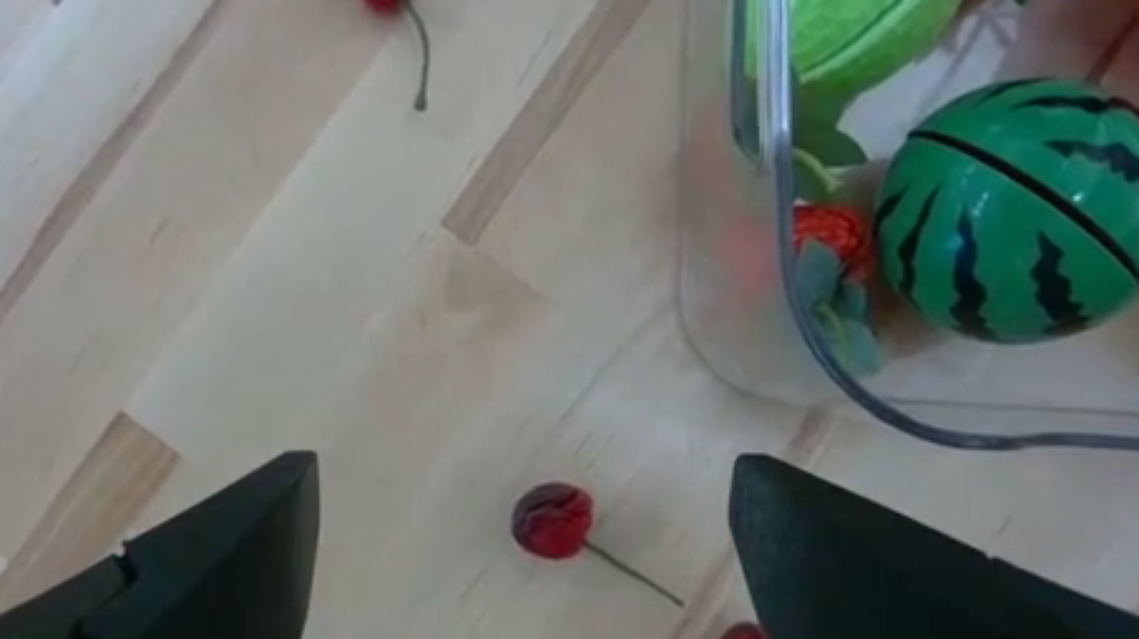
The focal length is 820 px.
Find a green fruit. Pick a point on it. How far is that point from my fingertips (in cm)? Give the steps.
Where the fingertips would meet: at (530, 488), depth ≈ 11.0 cm
Green fruit: at (1027, 222), depth ≈ 17.5 cm
Ahead = object depth - fingertip depth = 17.5 - 11.0 = 6.5 cm
Right of the fingertips ≈ 11.4 cm
Down from the fingertips ≈ -4.6 cm
Distance = sqrt(ahead^2 + right^2 + down^2) = sqrt(6.5^2 + 11.4^2 + (-4.6)^2) = 13.9 cm
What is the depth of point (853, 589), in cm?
7.9
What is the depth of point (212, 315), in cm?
23.3
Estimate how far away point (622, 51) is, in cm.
23.9
